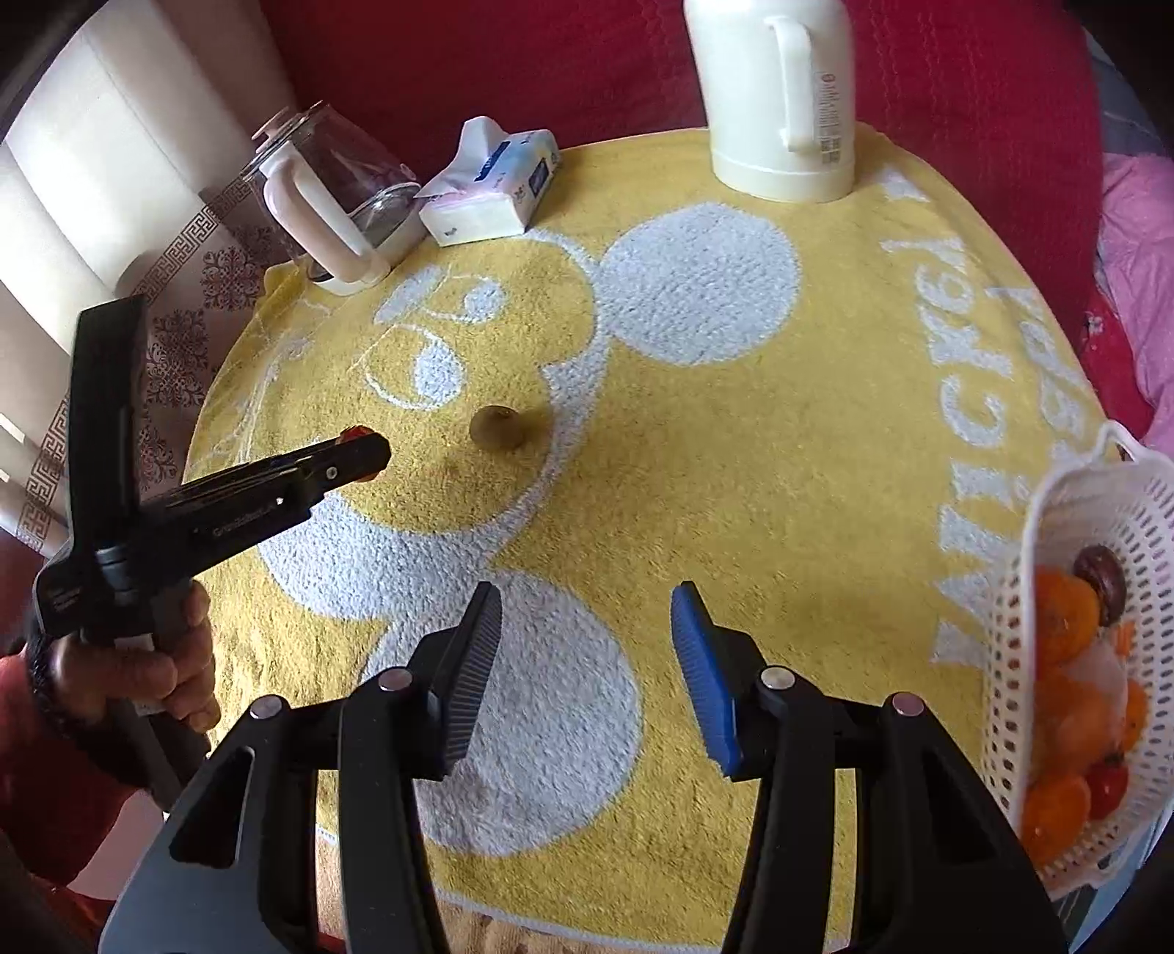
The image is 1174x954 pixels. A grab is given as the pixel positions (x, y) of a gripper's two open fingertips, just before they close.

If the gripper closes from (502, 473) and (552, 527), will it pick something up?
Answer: No

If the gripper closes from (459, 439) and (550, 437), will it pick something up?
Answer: Yes

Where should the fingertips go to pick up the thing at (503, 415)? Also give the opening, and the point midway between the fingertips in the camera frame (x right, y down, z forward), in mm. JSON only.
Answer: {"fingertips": [[470, 466], [537, 407]], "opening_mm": 49, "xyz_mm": [-43, -25, 242]}

